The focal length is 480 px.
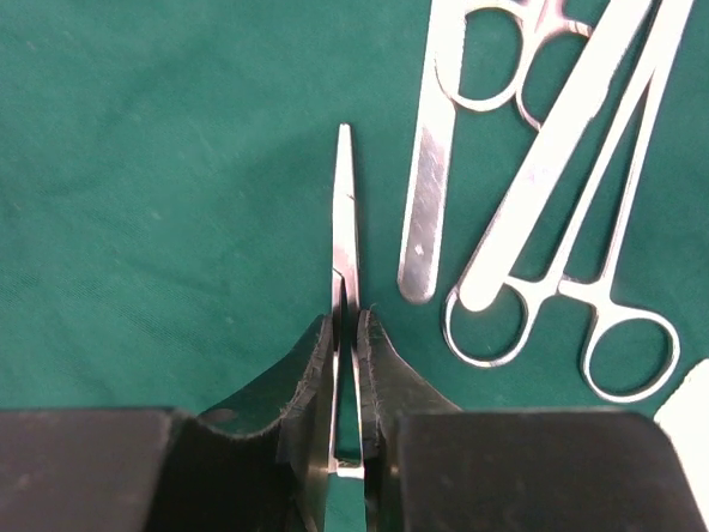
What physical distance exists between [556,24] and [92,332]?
0.575 ft

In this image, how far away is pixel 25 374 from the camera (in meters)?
0.174

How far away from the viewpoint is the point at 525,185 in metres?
0.135

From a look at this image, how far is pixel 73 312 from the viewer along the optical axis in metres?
0.165

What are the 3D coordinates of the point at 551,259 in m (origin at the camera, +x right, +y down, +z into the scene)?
(0.059, -0.002, 0.140)

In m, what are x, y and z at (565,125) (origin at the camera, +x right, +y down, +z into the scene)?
(0.059, -0.039, 0.130)

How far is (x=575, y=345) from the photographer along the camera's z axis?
146mm

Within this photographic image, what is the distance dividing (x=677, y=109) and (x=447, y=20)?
6.8 centimetres

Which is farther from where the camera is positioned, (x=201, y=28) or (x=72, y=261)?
(x=72, y=261)

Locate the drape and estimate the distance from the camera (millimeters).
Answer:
[158, 153], 148 millimeters

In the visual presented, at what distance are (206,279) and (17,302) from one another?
7.1 cm

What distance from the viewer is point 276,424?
0.065m

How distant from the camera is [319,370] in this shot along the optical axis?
10.1 centimetres

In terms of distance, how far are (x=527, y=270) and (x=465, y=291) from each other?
0.78 inches

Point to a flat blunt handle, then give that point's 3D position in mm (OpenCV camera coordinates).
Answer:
[428,189], at (22, -23, 140)

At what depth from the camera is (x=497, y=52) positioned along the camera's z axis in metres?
0.130

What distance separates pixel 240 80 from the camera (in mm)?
140
